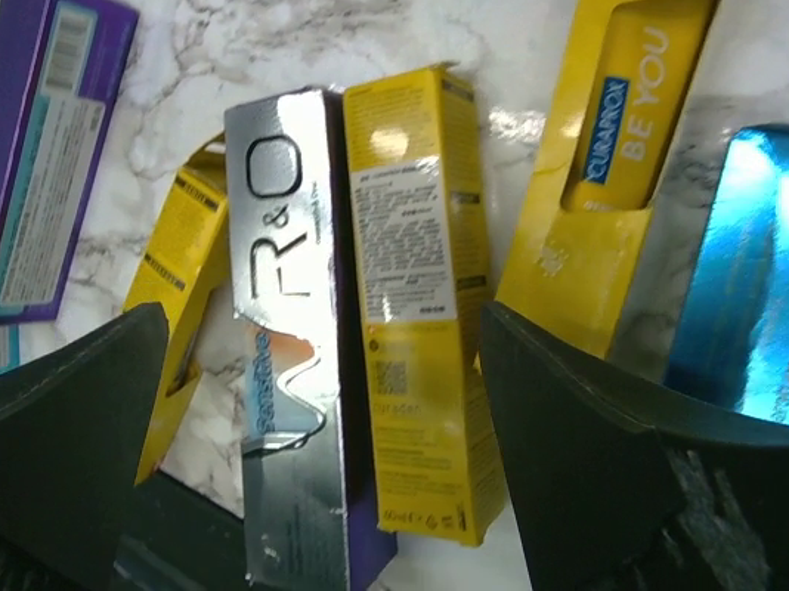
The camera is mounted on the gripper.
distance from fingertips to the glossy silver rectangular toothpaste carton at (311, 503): 10.1 centimeters
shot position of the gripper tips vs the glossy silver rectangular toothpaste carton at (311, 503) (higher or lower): higher
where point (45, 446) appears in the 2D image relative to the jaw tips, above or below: below
